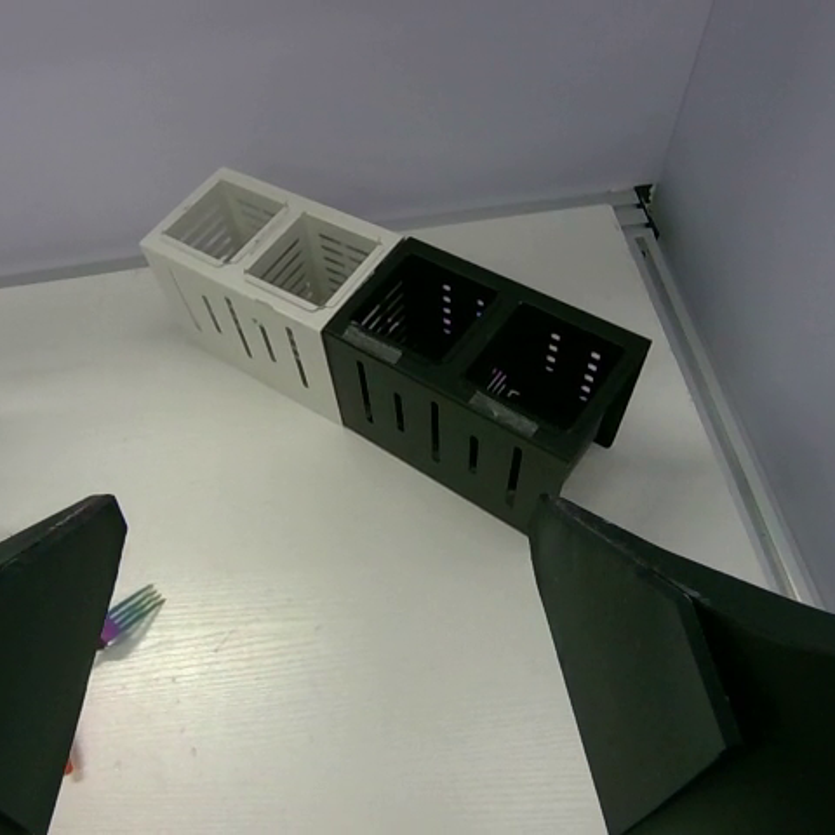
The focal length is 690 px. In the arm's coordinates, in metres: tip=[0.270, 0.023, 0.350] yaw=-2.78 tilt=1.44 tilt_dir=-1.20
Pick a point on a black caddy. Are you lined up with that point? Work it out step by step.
Black caddy: pixel (467, 374)
Going straight down, the gripper lands at: (402, 746)
Error right in the picture ≈ 0.060 m
Error up in the picture ≈ 0.201 m
Picture right, in the arm's axes = (cos(yaw), sin(yaw)) = (cos(-2.78), sin(-2.78)) = (-0.935, -0.354)
Picture up, in the arm's axes = (-sin(yaw), cos(yaw)) = (0.354, -0.935)
Move = error right × picture right + error up × picture up = 0.060 × (-0.935, -0.354) + 0.201 × (0.354, -0.935) = (0.015, -0.209) m
New position = tip + move = (0.270, 0.023) + (0.015, -0.209) = (0.285, -0.186) m
Distance to move = √(0.015² + (-0.209)²) = 0.210 m
Lined up (within 0.02 m)? 0.210 ≥ 0.02, so no
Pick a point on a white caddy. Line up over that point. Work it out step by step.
White caddy: pixel (258, 279)
Going straight down, the gripper lands at: (402, 746)
Error right in the picture ≈ -0.082 m
Error up in the picture ≈ 0.301 m
Picture right, in the arm's axes = (cos(yaw), sin(yaw)) = (cos(-2.78), sin(-2.78)) = (-0.935, -0.354)
Picture up, in the arm's axes = (-sin(yaw), cos(yaw)) = (0.354, -0.935)
Move = error right × picture right + error up × picture up = -0.082 × (-0.935, -0.354) + 0.301 × (0.354, -0.935) = (0.183, -0.252) m
New position = tip + move = (0.270, 0.023) + (0.183, -0.252) = (0.453, -0.229) m
Distance to move = √(0.183² + (-0.252)²) = 0.311 m
Already lined up (within 0.02 m)? 0.311 ≥ 0.02, so no
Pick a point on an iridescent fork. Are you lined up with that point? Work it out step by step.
Iridescent fork: pixel (133, 609)
Going straight down, the gripper lands at: (402, 746)
Error right in the picture ≈ -0.196 m
Error up in the picture ≈ 0.096 m
Picture right, in the arm's axes = (cos(yaw), sin(yaw)) = (cos(-2.78), sin(-2.78)) = (-0.935, -0.354)
Picture up, in the arm's axes = (-sin(yaw), cos(yaw)) = (0.354, -0.935)
Move = error right × picture right + error up × picture up = -0.196 × (-0.935, -0.354) + 0.096 × (0.354, -0.935) = (0.217, -0.020) m
New position = tip + move = (0.270, 0.023) + (0.217, -0.020) = (0.487, 0.003) m
Distance to move = √(0.217² + (-0.020)²) = 0.218 m
Lined up (within 0.02 m)? 0.218 ≥ 0.02, so no
